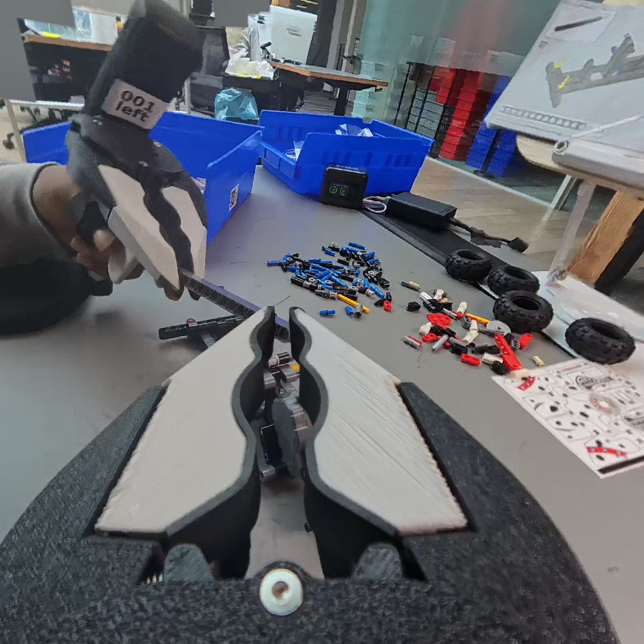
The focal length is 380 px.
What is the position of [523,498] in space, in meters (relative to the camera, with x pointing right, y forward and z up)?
(0.036, 0.070, -0.033)

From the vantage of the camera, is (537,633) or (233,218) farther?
(233,218)

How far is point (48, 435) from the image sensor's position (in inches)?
8.60

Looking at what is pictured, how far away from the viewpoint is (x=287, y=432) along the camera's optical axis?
0.696ft

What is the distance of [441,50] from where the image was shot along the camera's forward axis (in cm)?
487.2

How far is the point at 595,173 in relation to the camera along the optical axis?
41.1 centimetres

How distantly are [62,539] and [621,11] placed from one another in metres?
0.60

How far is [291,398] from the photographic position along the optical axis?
212 mm

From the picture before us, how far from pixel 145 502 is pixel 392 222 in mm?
648

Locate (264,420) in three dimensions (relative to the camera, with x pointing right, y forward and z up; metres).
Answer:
(-0.041, 0.245, -0.068)

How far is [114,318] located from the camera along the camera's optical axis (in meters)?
0.33

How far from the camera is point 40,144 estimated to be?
415mm

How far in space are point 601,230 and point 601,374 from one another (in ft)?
8.00

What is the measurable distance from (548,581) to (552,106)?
513 mm

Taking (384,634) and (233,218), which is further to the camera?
(233,218)

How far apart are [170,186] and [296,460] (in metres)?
0.22

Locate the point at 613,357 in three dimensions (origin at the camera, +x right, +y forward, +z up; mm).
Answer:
(272, 387, -38)

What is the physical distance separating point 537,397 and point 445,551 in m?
0.33

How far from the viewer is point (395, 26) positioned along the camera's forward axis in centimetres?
535.9

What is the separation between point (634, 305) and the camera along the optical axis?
91.29 inches
